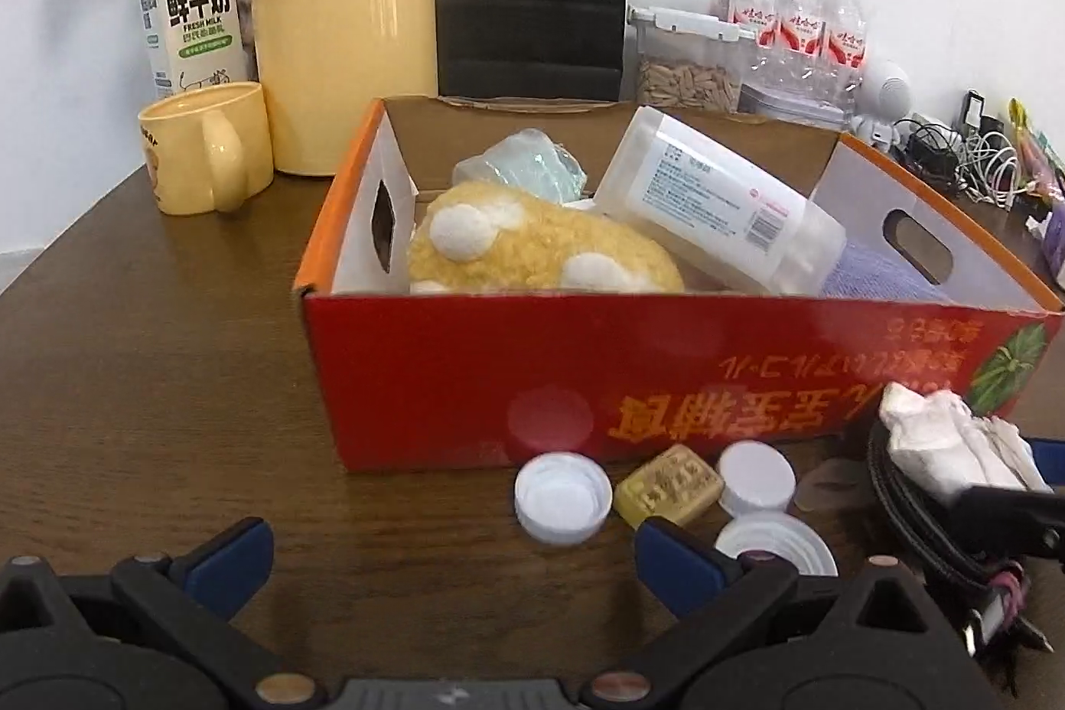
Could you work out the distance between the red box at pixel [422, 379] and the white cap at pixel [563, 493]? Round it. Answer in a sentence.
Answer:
The vector from the red box at pixel [422, 379] to the white cap at pixel [563, 493] has a length of 5 cm.
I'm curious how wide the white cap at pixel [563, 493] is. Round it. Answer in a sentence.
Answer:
The true width of the white cap at pixel [563, 493] is 3 cm.
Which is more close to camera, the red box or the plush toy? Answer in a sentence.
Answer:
Comparing how far the red box and the plush toy are from the camera, the nearer is the red box.
